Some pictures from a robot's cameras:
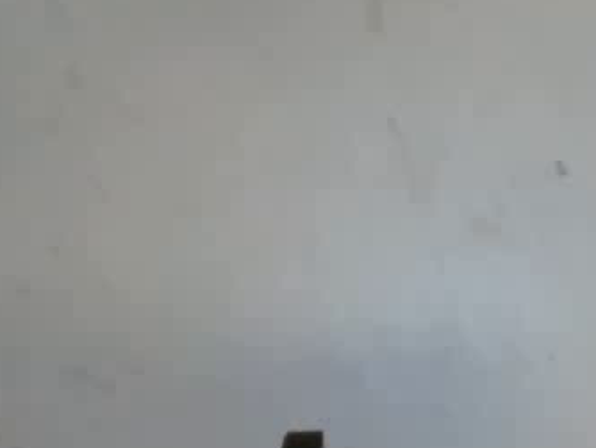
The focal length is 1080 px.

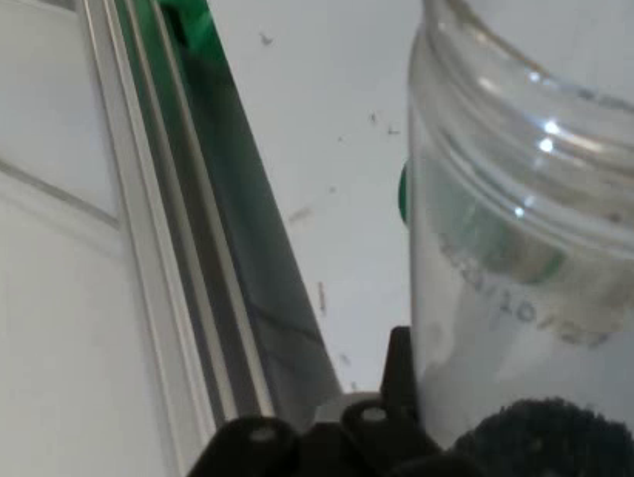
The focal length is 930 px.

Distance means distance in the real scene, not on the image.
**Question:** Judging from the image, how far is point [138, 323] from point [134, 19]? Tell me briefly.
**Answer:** approx 29 centimetres

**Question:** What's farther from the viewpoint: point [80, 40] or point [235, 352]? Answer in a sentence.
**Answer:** Point [80, 40] is the more distant one.

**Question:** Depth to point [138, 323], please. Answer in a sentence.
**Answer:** The depth is 68 centimetres.

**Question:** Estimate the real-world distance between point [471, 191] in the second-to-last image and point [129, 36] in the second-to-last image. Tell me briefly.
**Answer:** Straight line: 11 centimetres.

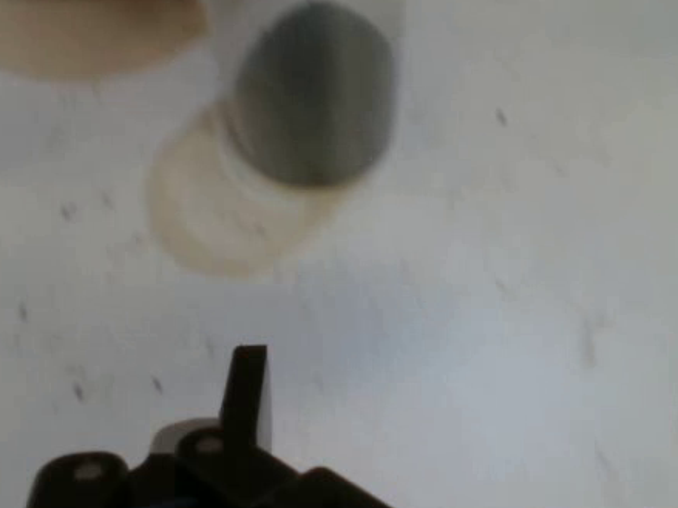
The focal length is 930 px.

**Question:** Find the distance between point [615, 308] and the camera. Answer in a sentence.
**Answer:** It's about 33 centimetres away.

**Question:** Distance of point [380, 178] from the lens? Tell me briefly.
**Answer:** Roughly 35 centimetres.

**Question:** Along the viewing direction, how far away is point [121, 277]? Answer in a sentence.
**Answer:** Its depth is about 34 centimetres.

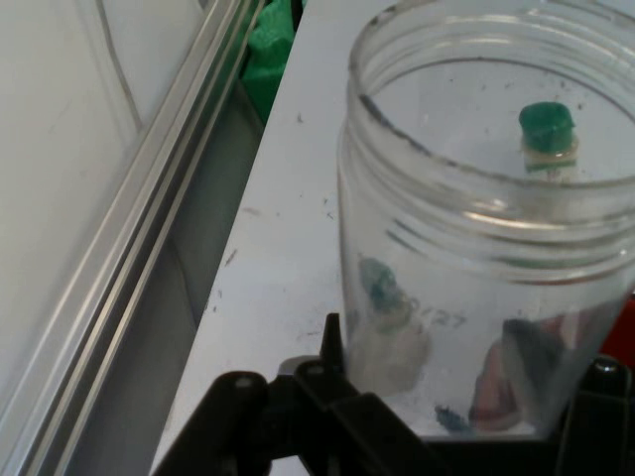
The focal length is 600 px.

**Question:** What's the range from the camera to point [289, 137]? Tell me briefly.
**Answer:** About 62 centimetres from the camera.

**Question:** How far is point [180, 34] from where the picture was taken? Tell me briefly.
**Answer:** Roughly 84 centimetres from the viewpoint.

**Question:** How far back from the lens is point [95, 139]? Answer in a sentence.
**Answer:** It's roughly 68 centimetres from the lens.

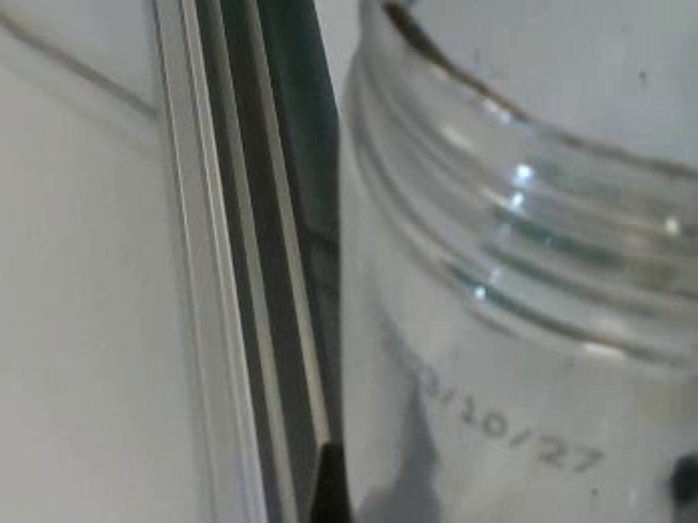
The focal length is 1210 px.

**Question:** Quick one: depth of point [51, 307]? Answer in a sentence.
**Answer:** That's 67 centimetres.

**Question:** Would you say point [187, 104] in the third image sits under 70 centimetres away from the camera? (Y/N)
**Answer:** Y

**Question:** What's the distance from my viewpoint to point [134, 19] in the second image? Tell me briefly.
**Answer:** Roughly 82 centimetres from the viewpoint.

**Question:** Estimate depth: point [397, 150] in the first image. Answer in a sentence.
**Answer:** Its depth is about 32 centimetres.

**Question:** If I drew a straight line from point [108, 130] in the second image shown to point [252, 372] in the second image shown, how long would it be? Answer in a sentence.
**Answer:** My estimate is 27 centimetres.

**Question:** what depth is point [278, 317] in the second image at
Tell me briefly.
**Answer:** Roughly 77 centimetres from the viewpoint.

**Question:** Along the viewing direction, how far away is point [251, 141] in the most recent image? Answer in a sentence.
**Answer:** It's about 71 centimetres away.

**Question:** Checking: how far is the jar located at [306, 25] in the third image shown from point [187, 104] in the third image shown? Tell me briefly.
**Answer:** Approximately 12 centimetres.

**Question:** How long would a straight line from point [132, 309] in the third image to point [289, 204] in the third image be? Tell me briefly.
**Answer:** 7 centimetres or so.

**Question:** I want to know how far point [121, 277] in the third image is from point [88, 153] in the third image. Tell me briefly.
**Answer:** Around 5 centimetres.

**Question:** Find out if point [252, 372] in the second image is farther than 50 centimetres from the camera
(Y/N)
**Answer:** Y

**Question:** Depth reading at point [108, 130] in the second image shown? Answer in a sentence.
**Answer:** Its depth is about 77 centimetres.

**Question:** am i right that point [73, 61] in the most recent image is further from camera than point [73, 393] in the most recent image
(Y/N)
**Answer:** Y

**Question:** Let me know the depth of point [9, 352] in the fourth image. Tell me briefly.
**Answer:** About 55 centimetres.

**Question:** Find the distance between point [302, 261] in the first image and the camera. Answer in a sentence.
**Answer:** The depth is 31 centimetres.

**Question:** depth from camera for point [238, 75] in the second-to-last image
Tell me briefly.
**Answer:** Estimated at 87 centimetres.

